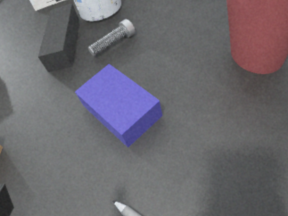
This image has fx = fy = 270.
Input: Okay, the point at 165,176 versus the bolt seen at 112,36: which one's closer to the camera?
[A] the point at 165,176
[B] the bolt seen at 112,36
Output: A
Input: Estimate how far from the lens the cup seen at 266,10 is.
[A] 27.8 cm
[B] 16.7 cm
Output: B
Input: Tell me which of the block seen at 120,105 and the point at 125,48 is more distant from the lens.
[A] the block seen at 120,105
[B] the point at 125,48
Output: B
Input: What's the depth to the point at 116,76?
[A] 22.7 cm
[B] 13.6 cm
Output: A
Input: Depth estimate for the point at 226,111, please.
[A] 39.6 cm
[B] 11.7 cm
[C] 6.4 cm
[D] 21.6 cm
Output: D
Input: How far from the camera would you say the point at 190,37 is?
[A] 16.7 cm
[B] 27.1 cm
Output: B
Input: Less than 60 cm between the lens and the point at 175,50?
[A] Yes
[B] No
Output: A
